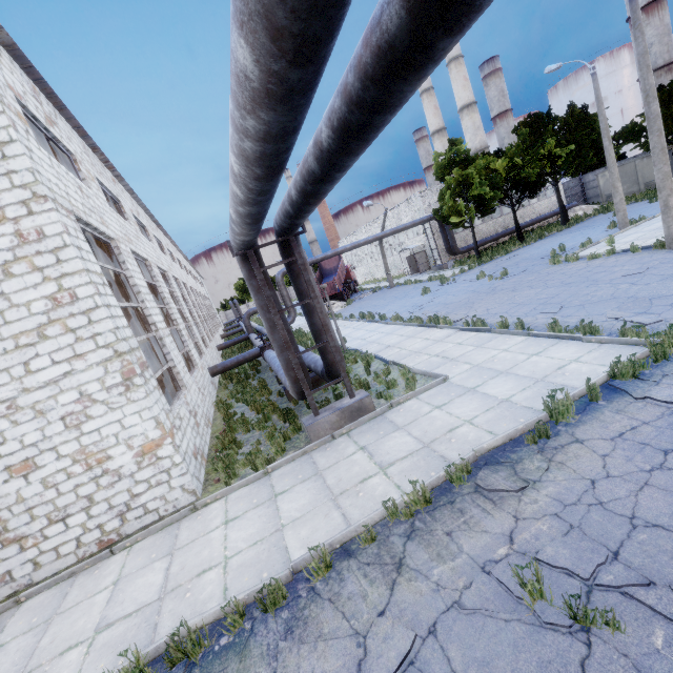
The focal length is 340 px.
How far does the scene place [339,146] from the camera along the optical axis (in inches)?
141

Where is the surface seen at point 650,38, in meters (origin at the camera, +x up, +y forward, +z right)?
(54.82, 61.88, 57.72)

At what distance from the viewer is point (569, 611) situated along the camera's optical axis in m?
3.05

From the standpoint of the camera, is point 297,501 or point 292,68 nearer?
point 292,68

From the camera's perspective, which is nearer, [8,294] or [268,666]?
[268,666]

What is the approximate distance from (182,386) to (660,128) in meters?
18.6

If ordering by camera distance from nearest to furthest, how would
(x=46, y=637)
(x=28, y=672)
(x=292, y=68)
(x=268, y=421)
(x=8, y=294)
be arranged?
(x=292, y=68) → (x=28, y=672) → (x=46, y=637) → (x=8, y=294) → (x=268, y=421)

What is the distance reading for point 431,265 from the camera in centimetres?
3622

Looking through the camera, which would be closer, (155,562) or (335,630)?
(335,630)

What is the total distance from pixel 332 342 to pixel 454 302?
1133 centimetres

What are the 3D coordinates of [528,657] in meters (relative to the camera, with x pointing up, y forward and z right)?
(-2.83, 2.96, 1.69)

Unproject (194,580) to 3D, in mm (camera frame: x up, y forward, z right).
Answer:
(-3854, 5305, -2246)

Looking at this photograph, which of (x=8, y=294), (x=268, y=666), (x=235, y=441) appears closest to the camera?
(x=268, y=666)

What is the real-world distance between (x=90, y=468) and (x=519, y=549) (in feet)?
25.9

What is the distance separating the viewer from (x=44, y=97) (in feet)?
30.6

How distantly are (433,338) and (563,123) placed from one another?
27.9 meters

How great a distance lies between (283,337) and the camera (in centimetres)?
783

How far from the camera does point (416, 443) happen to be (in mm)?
6641

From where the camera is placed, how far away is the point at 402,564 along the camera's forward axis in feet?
14.0

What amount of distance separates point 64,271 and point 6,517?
4979 mm

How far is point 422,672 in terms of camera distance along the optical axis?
10.3 ft

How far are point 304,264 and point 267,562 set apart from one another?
229 inches

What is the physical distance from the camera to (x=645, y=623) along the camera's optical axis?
2.90 metres
